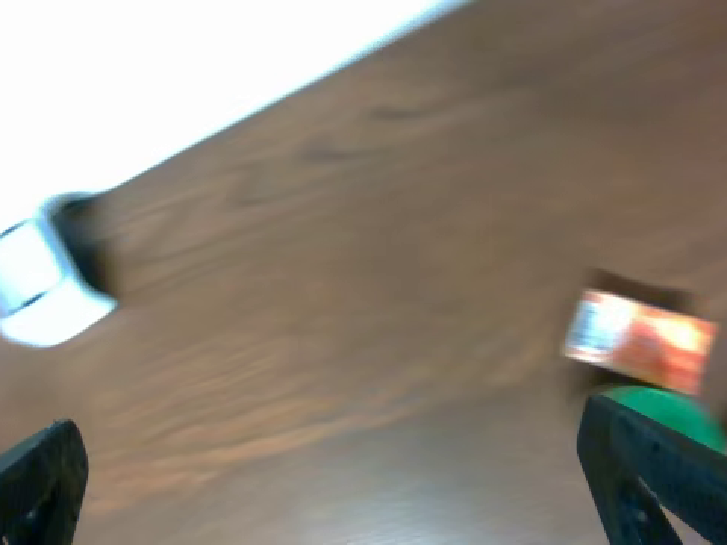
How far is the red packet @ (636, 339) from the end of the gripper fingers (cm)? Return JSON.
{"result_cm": 34.8}

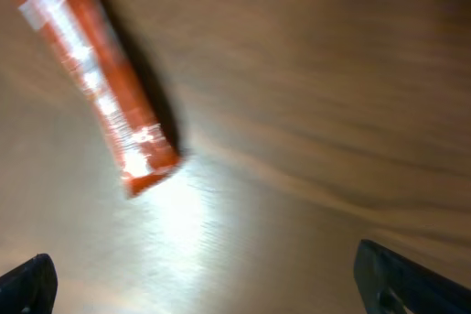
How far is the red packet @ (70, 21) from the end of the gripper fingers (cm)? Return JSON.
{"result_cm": 20.2}

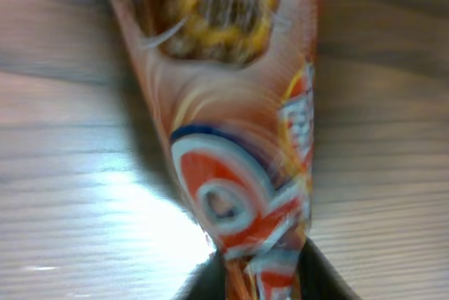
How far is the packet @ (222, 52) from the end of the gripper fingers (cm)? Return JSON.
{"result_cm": 6.7}

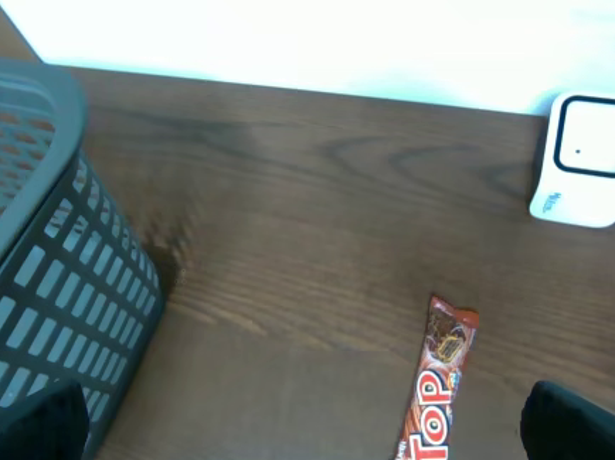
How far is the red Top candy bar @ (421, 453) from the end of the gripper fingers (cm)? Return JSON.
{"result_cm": 37.0}

